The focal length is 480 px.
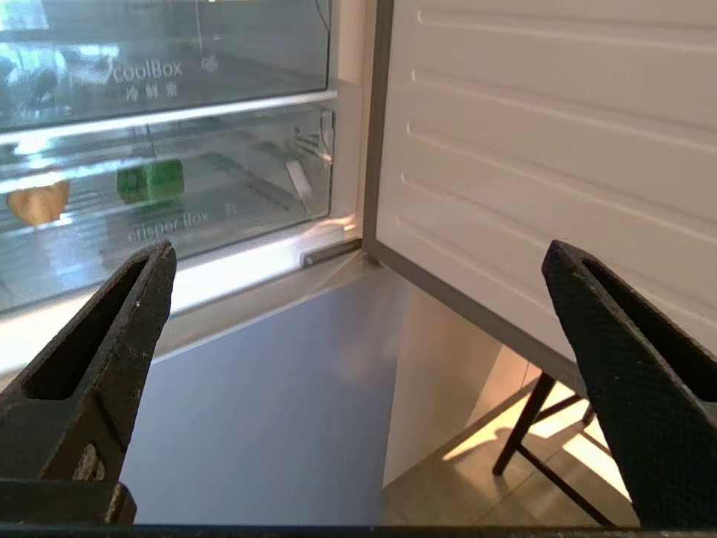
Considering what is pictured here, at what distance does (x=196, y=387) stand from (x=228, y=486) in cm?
18.5

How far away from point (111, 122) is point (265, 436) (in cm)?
42.0

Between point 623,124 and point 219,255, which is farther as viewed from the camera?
point 219,255

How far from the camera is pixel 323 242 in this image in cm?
64.6

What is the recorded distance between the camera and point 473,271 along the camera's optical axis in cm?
48.5

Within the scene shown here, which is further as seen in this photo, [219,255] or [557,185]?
[219,255]

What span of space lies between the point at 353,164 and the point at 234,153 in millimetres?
160

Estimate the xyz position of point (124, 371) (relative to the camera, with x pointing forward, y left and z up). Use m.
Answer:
(0.086, 0.044, -0.019)

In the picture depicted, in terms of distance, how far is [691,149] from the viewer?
11.91 inches

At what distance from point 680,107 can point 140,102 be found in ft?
1.400

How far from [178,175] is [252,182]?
0.300 feet

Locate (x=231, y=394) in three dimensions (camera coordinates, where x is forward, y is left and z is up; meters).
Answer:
(0.554, 0.151, -0.148)

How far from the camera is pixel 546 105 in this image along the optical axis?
1.206 ft

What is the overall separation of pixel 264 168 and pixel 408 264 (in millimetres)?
204

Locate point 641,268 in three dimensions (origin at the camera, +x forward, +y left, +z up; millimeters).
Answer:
(351, -196, 0)

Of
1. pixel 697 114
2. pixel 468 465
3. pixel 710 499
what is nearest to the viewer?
pixel 710 499

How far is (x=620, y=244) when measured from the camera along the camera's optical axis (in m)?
0.357

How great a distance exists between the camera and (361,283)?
63.8cm

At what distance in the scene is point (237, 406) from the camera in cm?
56.8

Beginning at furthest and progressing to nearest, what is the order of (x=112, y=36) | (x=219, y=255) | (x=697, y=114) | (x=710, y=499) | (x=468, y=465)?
(x=468, y=465), (x=219, y=255), (x=112, y=36), (x=697, y=114), (x=710, y=499)

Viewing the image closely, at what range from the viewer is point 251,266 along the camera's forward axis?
0.583 metres

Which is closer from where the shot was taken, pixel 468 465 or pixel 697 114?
pixel 697 114

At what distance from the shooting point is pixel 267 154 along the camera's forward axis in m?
0.558
